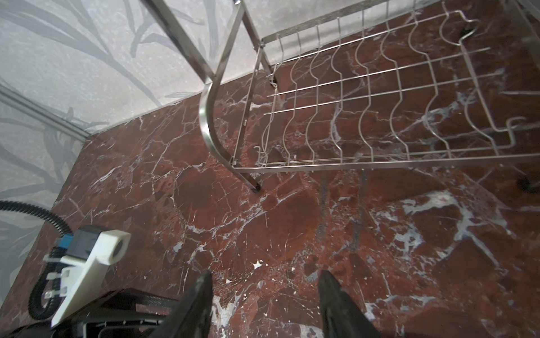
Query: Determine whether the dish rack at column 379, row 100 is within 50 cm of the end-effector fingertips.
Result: Yes
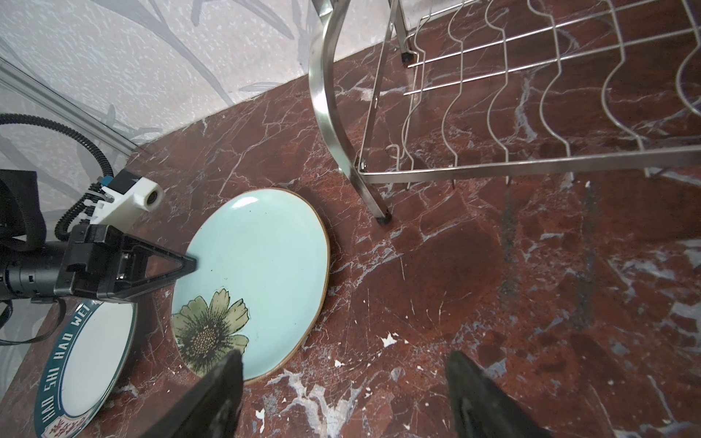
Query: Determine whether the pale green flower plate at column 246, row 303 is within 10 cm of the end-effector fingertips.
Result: No
